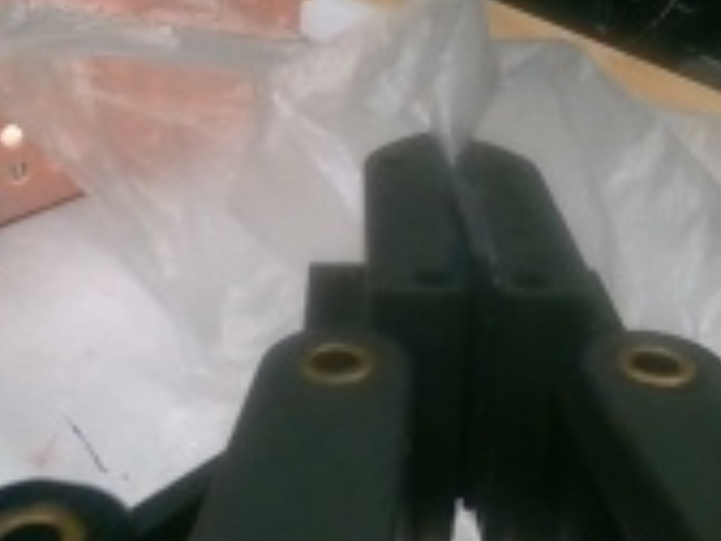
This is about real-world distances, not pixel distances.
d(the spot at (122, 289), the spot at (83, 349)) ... 3.0 centimeters
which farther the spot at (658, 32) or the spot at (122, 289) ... The spot at (658, 32)
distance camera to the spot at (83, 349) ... 30.3 centimeters
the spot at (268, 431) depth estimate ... 6.5 centimeters
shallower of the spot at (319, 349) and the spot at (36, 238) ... The spot at (319, 349)
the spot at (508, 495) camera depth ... 8.4 centimeters
